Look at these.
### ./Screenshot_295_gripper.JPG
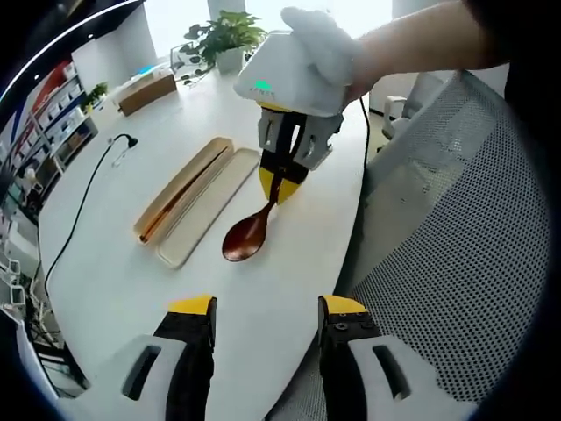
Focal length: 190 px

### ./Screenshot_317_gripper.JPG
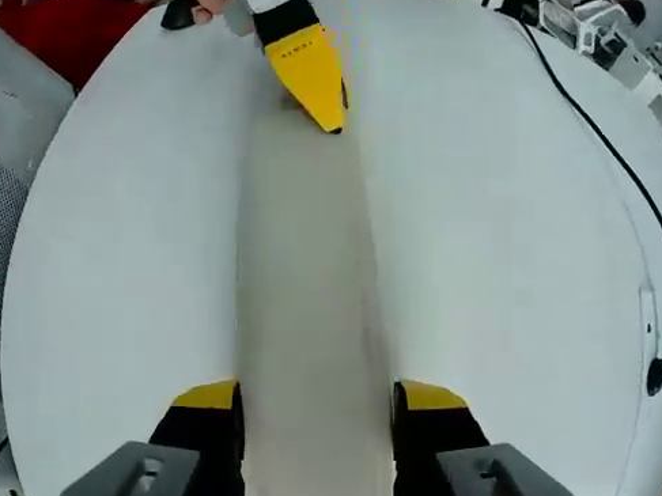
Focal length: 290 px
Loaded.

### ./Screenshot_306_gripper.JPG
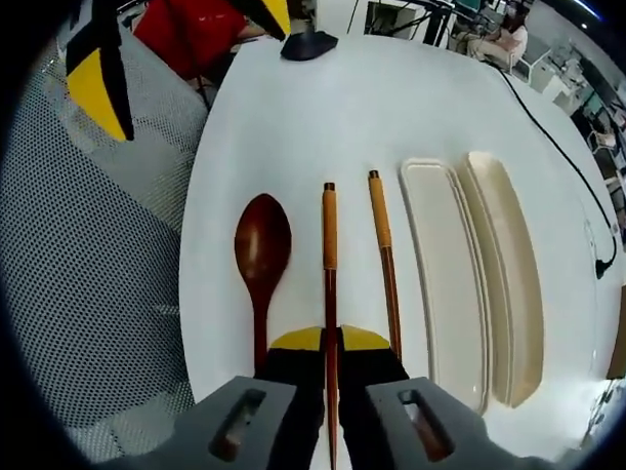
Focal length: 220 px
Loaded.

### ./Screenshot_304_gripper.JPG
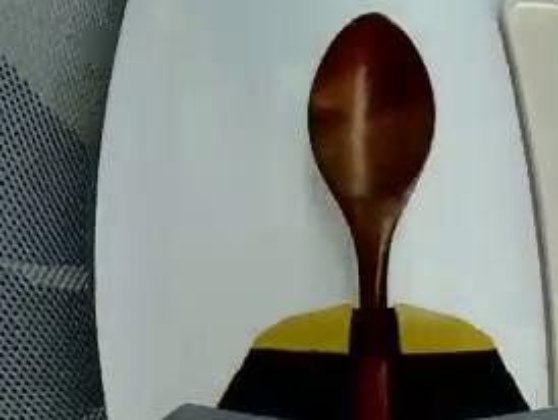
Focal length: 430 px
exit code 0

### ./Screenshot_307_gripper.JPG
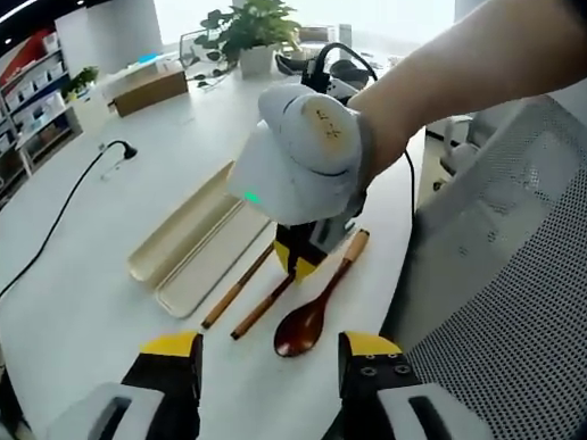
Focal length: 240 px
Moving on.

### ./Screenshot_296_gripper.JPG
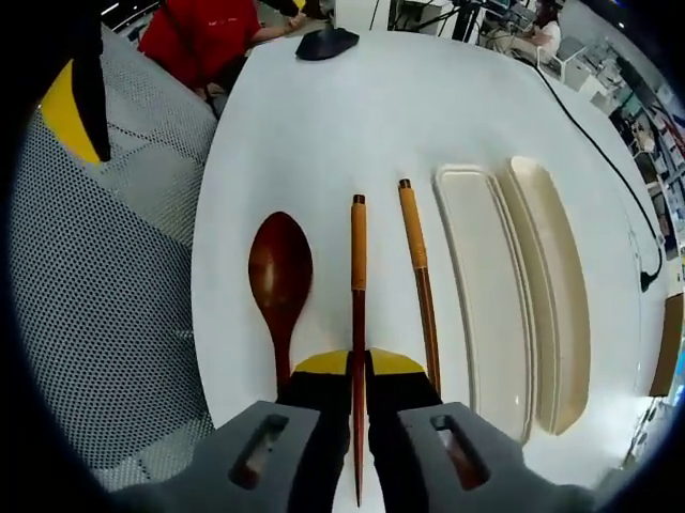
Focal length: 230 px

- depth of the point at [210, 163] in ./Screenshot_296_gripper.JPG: 0.163 m
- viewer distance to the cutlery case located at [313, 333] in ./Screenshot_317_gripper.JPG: 0.102 m
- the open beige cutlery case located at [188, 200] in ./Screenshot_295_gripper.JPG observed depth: 0.272 m
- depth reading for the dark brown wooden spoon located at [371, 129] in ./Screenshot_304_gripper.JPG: 0.127 m
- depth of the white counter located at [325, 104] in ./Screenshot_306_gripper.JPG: 0.199 m
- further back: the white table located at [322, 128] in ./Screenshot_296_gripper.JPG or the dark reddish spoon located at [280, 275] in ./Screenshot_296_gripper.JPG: The white table
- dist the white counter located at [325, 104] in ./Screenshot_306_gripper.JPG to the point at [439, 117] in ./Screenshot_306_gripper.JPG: 0.133 m
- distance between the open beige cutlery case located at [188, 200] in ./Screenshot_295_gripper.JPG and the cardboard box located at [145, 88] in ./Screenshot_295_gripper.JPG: 0.776 m
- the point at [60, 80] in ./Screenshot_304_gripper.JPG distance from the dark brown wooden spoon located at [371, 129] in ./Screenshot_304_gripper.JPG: 0.152 m
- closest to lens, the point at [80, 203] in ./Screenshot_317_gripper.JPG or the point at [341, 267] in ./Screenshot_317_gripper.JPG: The point at [341, 267] in ./Screenshot_317_gripper.JPG
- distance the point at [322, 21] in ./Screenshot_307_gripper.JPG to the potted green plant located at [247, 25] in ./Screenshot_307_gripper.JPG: 1.636 m
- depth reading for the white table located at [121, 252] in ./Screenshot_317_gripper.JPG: 0.137 m
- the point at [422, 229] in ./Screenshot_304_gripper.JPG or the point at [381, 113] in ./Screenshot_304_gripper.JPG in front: The point at [381, 113] in ./Screenshot_304_gripper.JPG
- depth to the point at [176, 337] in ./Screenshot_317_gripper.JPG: 0.123 m
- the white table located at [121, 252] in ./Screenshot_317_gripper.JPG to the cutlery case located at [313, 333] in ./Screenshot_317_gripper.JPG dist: 0.126 m
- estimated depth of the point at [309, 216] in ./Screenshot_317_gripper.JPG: 0.116 m
